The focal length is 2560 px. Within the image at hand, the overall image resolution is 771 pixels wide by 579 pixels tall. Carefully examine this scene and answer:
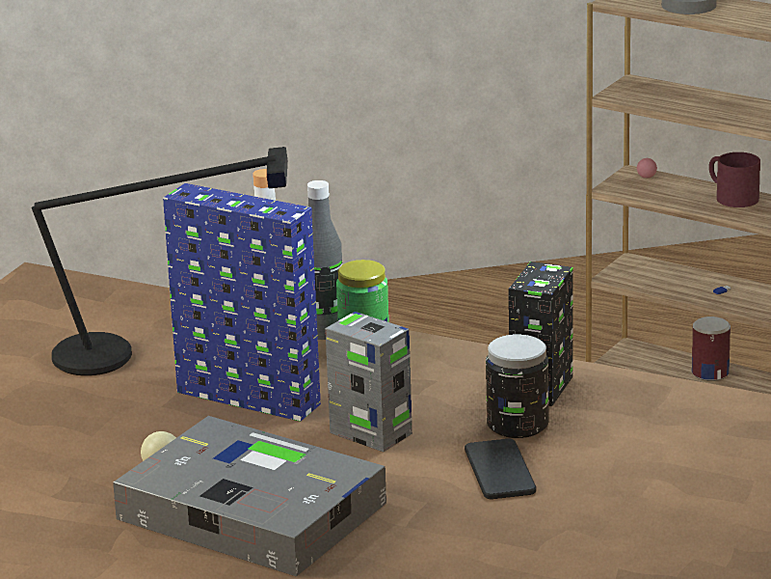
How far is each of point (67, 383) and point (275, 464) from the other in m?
0.469

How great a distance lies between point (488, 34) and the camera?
582.8 centimetres

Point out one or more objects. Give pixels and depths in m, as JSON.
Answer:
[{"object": "box", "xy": [251, 494], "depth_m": 3.191}, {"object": "jar", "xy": [517, 386], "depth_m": 3.378}]

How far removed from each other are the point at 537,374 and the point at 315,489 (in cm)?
36.7

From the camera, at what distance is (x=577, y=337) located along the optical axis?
18.776 ft

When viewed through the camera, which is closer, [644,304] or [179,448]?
[179,448]

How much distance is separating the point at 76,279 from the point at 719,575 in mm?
1258

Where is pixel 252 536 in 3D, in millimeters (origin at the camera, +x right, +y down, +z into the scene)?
(-163, 301, 3132)

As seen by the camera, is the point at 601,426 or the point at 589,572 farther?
the point at 601,426

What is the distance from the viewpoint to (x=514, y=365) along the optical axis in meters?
3.368

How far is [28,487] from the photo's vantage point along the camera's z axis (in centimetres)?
333.7

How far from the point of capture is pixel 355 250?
5.981 m

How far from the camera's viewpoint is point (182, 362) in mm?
3539

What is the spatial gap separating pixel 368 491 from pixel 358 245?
277.7cm

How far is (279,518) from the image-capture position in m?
3.135

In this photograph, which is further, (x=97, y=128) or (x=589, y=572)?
(x=97, y=128)

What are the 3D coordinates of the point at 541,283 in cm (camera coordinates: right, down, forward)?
(21.0, -0.8, 345.6)

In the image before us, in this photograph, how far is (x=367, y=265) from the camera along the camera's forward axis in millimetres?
3624
